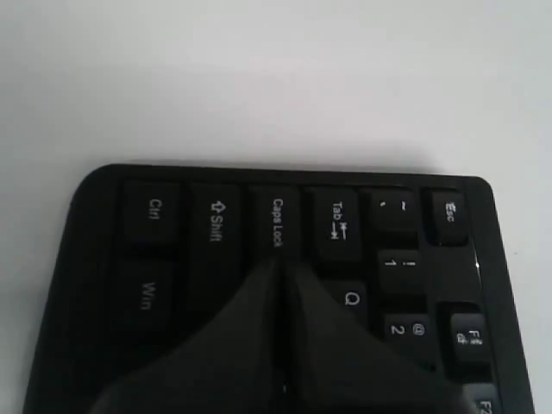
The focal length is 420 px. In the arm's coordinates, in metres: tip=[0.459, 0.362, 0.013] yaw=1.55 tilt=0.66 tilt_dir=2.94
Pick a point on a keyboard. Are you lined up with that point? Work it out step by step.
Keyboard: pixel (161, 243)
Going straight down, the gripper lands at: (269, 310)
Error right in the picture ≈ -0.035 m
Error up in the picture ≈ 0.018 m
Picture right, in the arm's axes = (cos(yaw), sin(yaw)) = (cos(1.55), sin(1.55)) = (0.021, 1.000)
Picture up, in the arm's axes = (-sin(yaw), cos(yaw)) = (-1.000, 0.021)
Move = error right * picture right + error up * picture up = -0.035 * (0.021, 1.000) + 0.018 * (-1.000, 0.021) = (-0.019, -0.035) m
Target = tip + move = (0.459, 0.362) + (-0.019, -0.035) = (0.440, 0.327) m
Distance to move = sqrt((-0.019)^2 + (-0.035)^2) = 0.040 m
Lined up (within 0.02 m)? 0.040 >= 0.02, so no
